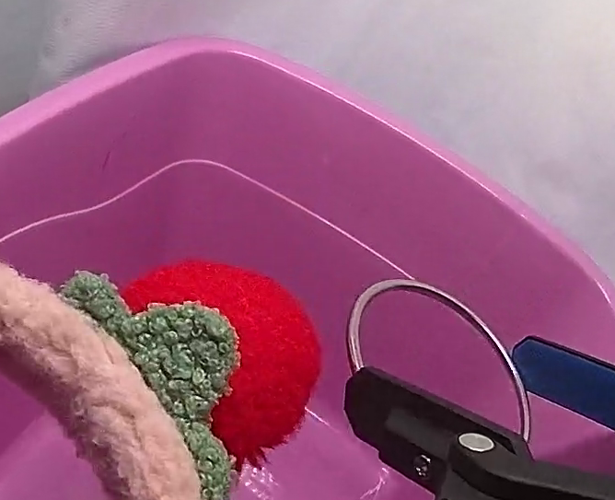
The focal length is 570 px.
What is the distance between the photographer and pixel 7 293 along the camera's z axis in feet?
0.306

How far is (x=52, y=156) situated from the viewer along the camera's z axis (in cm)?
18.8

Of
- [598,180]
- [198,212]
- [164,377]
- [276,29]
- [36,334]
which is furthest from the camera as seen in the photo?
[198,212]

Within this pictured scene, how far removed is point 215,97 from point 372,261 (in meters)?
0.108

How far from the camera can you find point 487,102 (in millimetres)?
252

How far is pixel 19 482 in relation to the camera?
241 mm

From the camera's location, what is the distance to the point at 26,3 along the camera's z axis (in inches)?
10.49

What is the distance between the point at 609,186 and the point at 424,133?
0.302ft

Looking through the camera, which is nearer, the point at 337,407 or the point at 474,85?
the point at 474,85

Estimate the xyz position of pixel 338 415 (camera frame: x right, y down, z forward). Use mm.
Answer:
(20, 98, 332)

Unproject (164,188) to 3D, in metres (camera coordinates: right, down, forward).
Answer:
(-0.069, -0.032, 0.275)

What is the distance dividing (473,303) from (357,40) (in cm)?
13.4

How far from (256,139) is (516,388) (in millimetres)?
160

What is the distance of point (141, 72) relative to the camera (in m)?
0.215

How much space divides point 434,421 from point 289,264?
0.175 metres

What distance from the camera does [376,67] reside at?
26.4 cm

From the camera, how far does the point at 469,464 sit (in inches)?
4.07

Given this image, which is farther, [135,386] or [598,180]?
[598,180]

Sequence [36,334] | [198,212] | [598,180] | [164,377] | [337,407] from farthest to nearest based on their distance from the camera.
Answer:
1. [337,407]
2. [198,212]
3. [598,180]
4. [164,377]
5. [36,334]

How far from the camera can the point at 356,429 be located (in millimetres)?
144

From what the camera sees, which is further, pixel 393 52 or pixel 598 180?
pixel 393 52

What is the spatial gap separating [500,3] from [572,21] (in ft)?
0.107

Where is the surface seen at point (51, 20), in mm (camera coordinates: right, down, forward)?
(-94, -99, 200)
